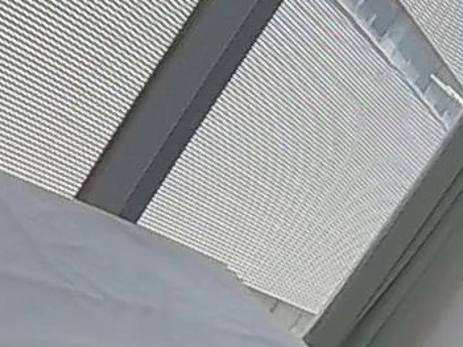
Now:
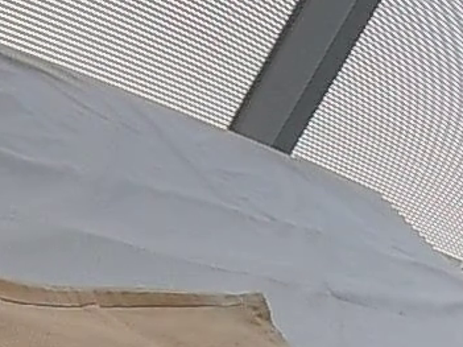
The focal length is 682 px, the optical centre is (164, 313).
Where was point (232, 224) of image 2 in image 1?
[64, 305]
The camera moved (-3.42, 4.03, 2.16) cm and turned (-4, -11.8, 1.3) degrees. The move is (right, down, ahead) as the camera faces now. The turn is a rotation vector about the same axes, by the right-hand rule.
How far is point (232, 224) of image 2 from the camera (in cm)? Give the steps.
In image 1: (64, 305)
Lens distortion: small
Without the rotation = (64, 305) rotated by (4, 11.8, -1.3) degrees = (204, 258)
Shift in y = 258 - 224 = 34 px
Pixels from centre = 258 - 313 = -55 px
Depth = (focal length * move down - pixels from centre * move ahead) / shift = (682 * 4.03 - (-55) * 2.16) / 34 = (2748.46 - (-118.8)) / 34 = 2867.26 / 34 = 84.3 cm
